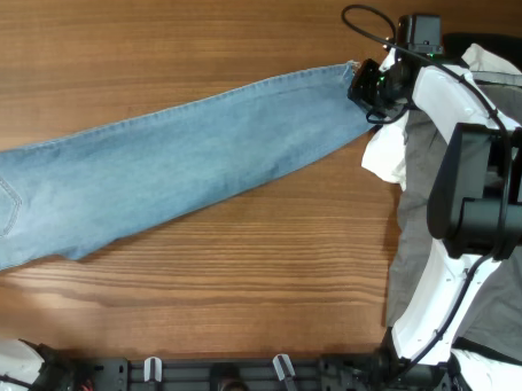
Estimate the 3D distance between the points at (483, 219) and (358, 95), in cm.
39.3
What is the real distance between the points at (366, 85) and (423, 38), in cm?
13.5
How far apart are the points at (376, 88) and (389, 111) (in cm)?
5.8
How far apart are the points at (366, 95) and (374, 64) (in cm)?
5.4
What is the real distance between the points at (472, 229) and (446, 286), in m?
0.089
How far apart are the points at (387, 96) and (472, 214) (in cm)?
34.7
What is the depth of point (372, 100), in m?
0.881
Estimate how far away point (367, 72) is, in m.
0.880
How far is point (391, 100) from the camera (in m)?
0.842
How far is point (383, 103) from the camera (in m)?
0.862
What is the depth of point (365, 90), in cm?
88.0
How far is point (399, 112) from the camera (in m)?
0.895
